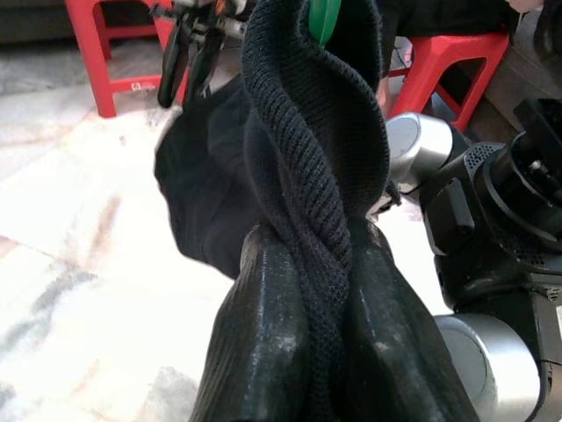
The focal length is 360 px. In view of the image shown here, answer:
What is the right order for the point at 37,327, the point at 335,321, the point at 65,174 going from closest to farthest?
the point at 335,321, the point at 37,327, the point at 65,174

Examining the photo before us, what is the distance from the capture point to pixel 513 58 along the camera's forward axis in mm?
1042

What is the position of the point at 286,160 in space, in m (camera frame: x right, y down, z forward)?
(0.000, -0.009, 0.066)

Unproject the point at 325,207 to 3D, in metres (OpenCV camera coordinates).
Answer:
(0.007, 0.000, 0.064)

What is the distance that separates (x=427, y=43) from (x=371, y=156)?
1031mm

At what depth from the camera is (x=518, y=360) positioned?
22.6cm

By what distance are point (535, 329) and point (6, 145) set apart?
1.400m

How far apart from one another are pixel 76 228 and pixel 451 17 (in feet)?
3.786

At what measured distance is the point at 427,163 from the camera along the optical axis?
36.2 centimetres

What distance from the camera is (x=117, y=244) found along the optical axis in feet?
3.216

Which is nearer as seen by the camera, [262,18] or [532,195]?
[262,18]

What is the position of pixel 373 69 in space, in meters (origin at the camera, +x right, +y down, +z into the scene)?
(0.021, -0.034, 0.084)

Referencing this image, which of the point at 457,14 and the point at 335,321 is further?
the point at 457,14

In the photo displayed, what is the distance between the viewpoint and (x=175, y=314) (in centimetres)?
89.8

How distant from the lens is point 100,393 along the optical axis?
779 millimetres

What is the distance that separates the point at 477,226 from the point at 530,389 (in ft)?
0.355

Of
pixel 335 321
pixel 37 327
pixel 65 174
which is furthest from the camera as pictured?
pixel 65 174

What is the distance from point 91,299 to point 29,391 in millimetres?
220

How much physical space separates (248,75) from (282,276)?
0.040 m

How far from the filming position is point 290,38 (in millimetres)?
73

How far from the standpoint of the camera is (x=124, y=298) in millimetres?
902

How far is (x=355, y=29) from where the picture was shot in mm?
82

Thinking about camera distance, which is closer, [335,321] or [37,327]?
[335,321]
